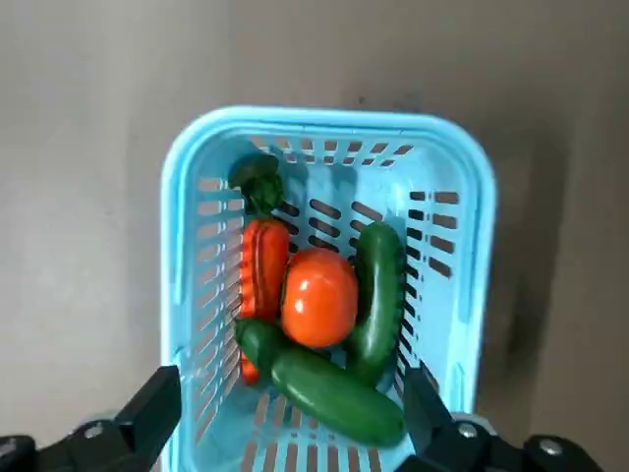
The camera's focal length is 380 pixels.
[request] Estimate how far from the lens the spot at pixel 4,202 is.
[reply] about 0.384 m
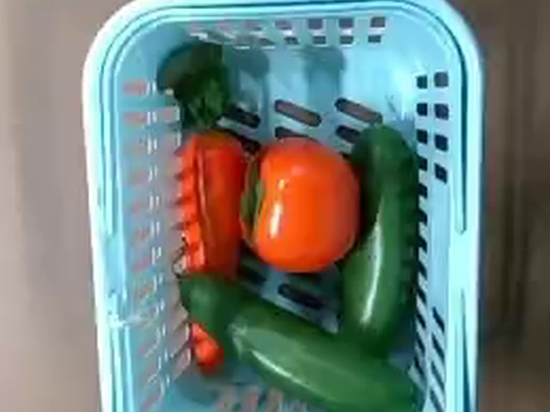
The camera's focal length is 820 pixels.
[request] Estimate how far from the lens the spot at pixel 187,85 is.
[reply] about 0.528 m
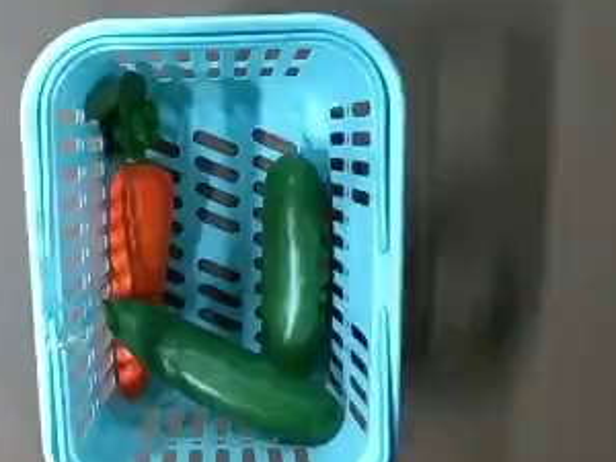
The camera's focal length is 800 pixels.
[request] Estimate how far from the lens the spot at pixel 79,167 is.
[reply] about 0.466 m
